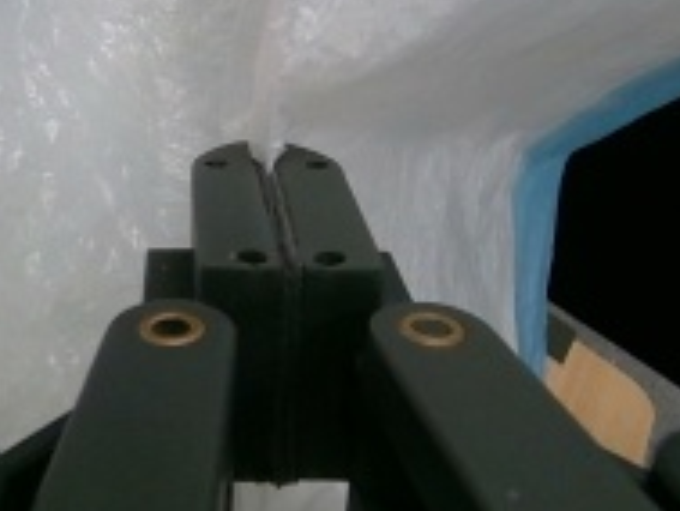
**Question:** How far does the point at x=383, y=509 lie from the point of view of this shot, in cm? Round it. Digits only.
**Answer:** 8

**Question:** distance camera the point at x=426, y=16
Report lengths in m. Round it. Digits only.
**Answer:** 0.13

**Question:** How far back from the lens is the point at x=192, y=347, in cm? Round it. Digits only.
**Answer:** 7

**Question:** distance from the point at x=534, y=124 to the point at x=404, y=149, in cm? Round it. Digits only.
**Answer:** 4

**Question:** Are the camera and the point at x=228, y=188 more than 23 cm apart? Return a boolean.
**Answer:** False

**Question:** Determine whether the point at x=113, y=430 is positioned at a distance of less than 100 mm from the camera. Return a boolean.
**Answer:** True

